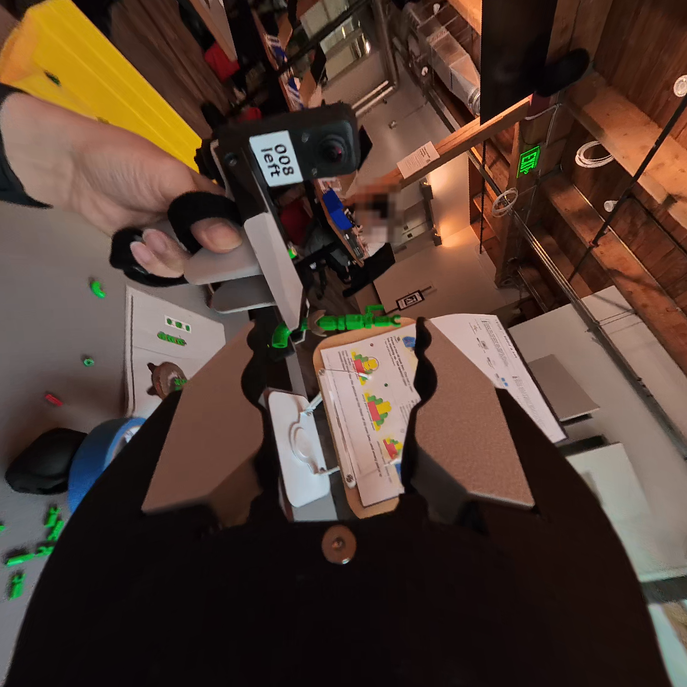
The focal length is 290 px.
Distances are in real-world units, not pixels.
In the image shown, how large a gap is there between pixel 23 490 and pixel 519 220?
534.5cm

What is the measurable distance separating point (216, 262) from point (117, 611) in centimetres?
15.1

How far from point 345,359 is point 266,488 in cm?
49.0

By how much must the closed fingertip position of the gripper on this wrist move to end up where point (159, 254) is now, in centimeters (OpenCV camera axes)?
(-12.0, -4.5, 3.7)

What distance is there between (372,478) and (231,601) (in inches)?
18.70

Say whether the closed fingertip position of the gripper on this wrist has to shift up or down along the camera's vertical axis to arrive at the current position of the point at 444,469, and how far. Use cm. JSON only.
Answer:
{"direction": "down", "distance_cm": 4.2}

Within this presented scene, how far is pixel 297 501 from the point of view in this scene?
0.541 metres

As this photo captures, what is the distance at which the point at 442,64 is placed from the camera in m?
3.969

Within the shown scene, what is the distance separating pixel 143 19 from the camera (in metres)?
2.341

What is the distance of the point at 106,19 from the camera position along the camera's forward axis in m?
1.820

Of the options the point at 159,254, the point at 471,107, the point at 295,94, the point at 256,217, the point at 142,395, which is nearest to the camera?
the point at 256,217

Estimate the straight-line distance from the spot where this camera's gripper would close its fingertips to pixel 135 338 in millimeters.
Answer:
367

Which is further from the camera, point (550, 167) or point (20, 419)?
point (550, 167)

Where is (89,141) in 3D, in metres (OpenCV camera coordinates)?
(-0.144, -0.115, 0.164)

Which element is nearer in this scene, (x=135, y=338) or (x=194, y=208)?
(x=194, y=208)

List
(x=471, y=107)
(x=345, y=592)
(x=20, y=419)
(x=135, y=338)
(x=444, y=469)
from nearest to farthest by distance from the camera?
1. (x=345, y=592)
2. (x=444, y=469)
3. (x=20, y=419)
4. (x=135, y=338)
5. (x=471, y=107)

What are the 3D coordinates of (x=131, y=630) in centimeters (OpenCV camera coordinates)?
(-3.0, 4.1, 4.1)

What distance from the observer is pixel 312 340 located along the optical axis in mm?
2918

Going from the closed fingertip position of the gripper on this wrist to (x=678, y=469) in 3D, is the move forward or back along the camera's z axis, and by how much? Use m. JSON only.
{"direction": "forward", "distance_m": 3.089}

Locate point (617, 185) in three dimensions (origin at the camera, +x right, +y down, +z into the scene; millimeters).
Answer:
(2978, -1711, 3129)

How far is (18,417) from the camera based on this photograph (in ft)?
0.848

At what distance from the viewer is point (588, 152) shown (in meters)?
3.110

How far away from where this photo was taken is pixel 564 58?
2.494 m

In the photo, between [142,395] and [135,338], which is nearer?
[142,395]

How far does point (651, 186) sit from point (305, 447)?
3.620 metres

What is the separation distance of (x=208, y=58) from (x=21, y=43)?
4300 millimetres

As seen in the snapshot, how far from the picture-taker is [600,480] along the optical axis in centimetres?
334.8
